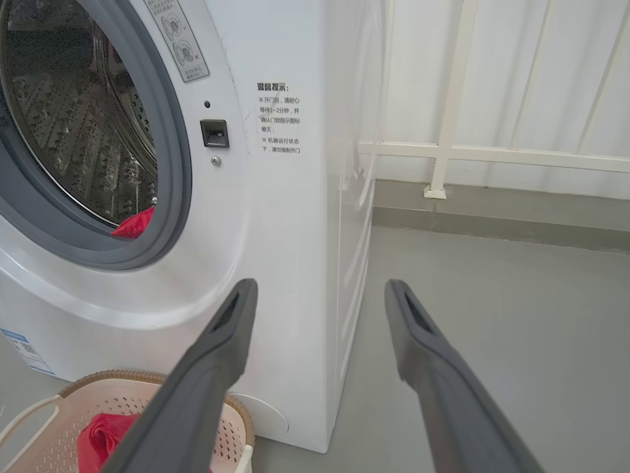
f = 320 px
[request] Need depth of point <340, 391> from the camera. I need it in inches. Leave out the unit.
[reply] 18.6
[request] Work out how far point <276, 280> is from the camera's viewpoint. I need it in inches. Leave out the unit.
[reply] 11.1
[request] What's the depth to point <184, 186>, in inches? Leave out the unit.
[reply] 11.0
